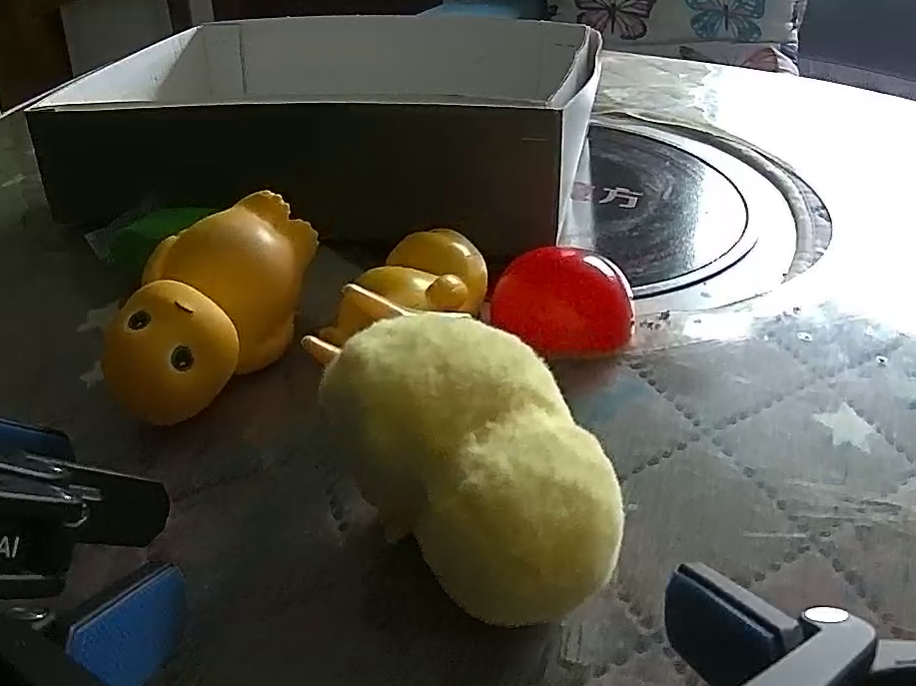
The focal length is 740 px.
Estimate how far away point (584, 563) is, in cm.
15.1
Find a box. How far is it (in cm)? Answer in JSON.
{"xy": [389, 128], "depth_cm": 29.0}
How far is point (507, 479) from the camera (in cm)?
15.3
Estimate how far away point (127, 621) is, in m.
0.102
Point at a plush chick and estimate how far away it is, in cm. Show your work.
Location: (461, 438)
Endpoints: (379, 321), (574, 606)
Apparent size = sqrt((574 - 379)**2 + (606 - 321)**2) = 345 px
Actual size ~ 8.0 cm
Depth = focal length * actual size / apparent size = 740 * 8.0 / 345 = 17.2 cm
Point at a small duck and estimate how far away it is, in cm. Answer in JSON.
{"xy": [212, 308], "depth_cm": 22.6}
